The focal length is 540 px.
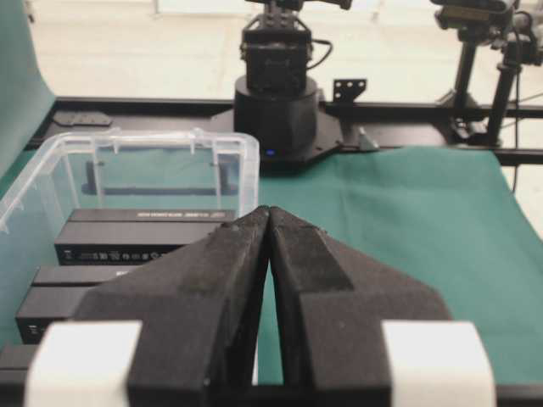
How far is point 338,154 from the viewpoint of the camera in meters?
0.80

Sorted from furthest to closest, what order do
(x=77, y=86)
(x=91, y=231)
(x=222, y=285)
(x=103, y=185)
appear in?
(x=77, y=86), (x=103, y=185), (x=91, y=231), (x=222, y=285)

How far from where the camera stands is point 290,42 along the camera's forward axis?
0.74 m

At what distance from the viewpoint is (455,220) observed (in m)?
0.65

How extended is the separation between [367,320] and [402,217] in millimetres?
594

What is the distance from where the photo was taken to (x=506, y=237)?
0.62 m

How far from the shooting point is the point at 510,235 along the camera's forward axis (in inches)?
24.52

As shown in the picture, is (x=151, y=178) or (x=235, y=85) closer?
(x=151, y=178)

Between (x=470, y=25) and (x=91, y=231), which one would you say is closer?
(x=91, y=231)

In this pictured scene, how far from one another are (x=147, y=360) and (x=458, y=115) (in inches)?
37.38

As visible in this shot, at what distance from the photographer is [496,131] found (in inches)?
33.20

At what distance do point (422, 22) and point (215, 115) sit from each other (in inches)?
128.25

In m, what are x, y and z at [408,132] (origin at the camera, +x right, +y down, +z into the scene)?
(0.235, -0.108, 0.877)

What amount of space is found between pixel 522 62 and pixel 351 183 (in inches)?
12.32

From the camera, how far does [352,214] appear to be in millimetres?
657

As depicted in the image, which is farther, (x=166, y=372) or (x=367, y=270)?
(x=367, y=270)

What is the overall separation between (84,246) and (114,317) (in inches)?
16.15

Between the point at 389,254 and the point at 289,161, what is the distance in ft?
0.75

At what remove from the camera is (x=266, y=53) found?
0.74 m

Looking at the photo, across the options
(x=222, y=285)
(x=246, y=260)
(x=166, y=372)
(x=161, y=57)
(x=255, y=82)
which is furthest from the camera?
(x=161, y=57)

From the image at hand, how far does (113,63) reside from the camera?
3006mm

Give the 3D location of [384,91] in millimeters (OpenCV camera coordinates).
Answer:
(584, -518, 2602)

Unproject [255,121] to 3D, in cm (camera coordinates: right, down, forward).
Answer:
(-1.1, -11.2, 77.8)
